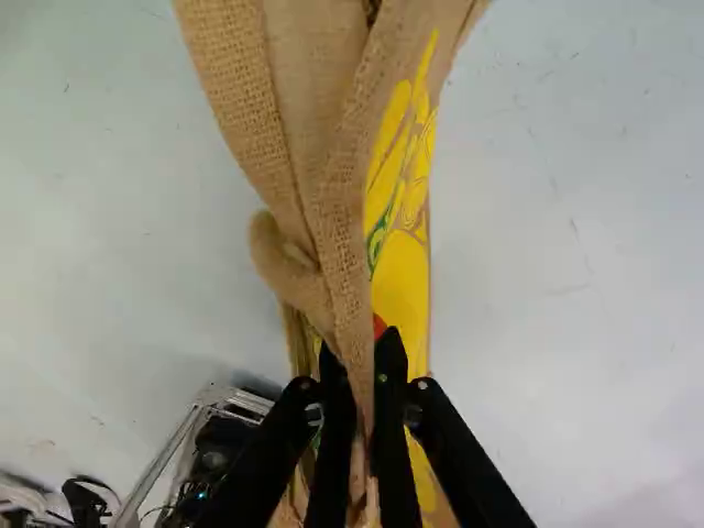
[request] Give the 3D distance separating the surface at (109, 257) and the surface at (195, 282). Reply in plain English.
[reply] The vector from the surface at (109, 257) to the surface at (195, 282) has a length of 6.5 inches.
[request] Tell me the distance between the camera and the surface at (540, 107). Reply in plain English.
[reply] The surface at (540, 107) lies at roughly 14.9 inches from the camera.
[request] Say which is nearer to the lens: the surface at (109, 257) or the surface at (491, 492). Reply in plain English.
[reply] Of the surface at (109, 257) and the surface at (491, 492), the camera is closer to the surface at (491, 492).
